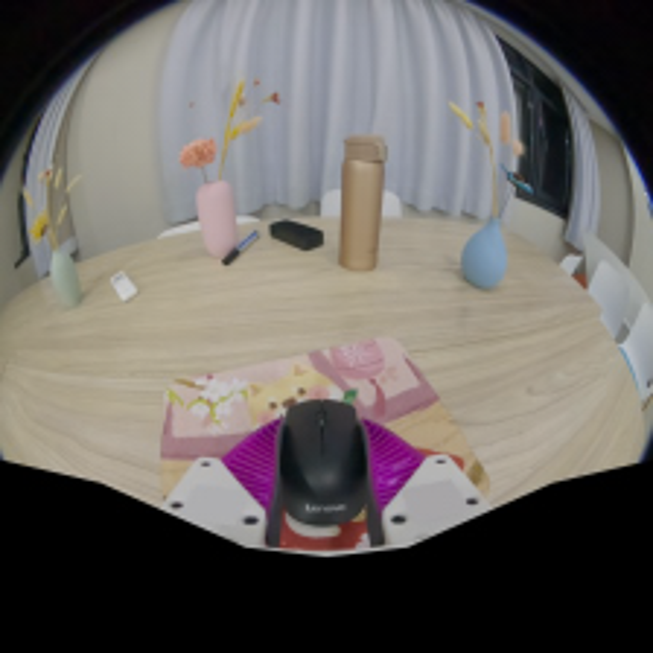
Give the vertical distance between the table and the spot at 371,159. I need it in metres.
Roughly 0.182 meters

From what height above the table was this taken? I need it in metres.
Roughly 0.198 meters

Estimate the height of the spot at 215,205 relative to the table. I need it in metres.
Roughly 0.106 meters

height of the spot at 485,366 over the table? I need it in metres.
Roughly 0.000 meters

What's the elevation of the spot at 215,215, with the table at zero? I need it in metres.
Roughly 0.087 meters

